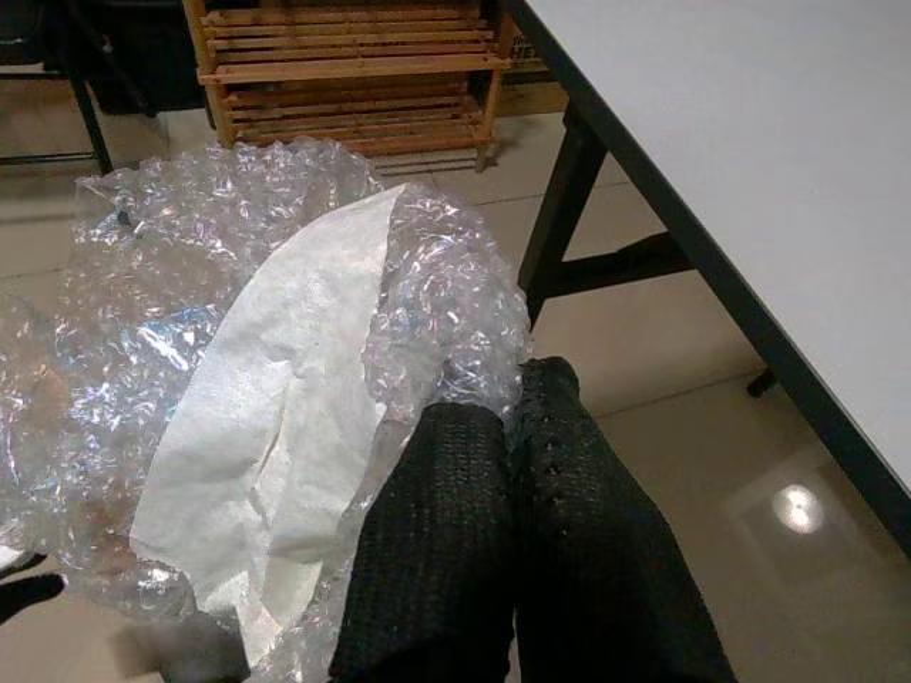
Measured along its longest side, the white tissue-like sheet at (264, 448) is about 8.7 centimetres.
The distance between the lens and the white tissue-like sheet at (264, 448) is 10.8 centimetres.
